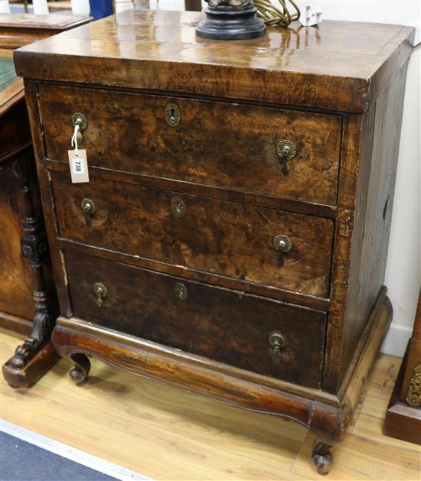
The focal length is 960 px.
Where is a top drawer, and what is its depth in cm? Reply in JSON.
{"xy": [198, 141], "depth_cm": 182.4}
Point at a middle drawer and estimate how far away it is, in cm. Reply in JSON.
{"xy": [199, 232], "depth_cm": 191.7}
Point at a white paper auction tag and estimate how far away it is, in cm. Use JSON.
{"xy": [78, 165], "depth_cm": 196.1}
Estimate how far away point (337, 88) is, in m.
1.66
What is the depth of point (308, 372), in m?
1.95
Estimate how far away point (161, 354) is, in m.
2.10
